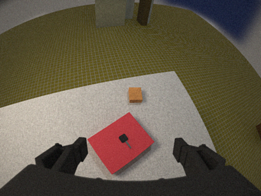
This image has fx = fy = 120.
Input: Out of the box seen at x=114, y=147 and the surface at x=194, y=106, which is closer in?
Output: The box seen at x=114, y=147
Input: For this image, determine the depth of the key seen at x=124, y=139. (in centimeters)
Output: About 38.8 centimeters
Input: In terms of distance to the camera, which is greater: the surface at x=211, y=110 or the surface at x=11, y=165?
Output: The surface at x=211, y=110
Input: Between the key seen at x=124, y=139 and the surface at x=15, y=119, how far is it in centimeters?
Output: About 52.7 centimeters
Input: closer one? the surface at x=43, y=63 / the surface at x=132, y=28
Output: The surface at x=43, y=63
Input: What's the depth of the surface at x=15, y=119 in this frame in centimeters?
Output: About 39.7 centimeters
Input: How far apart are the box seen at x=114, y=147 and the surface at x=43, y=63 in real space, point to point in centimeters?
Output: About 191.5 centimeters
